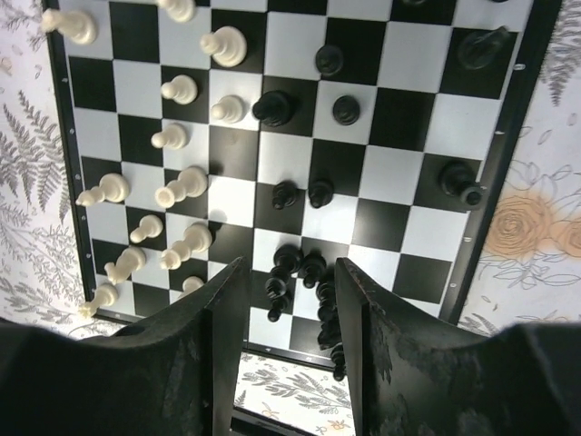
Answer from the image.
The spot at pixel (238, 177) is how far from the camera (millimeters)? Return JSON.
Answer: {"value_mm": 226}
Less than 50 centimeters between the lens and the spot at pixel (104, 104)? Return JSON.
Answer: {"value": true}
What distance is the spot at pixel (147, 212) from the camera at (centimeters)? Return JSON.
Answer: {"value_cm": 24.8}
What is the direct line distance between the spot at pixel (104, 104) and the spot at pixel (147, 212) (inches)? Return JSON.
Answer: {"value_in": 2.9}
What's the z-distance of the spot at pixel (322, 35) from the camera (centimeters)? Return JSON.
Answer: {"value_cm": 18.8}
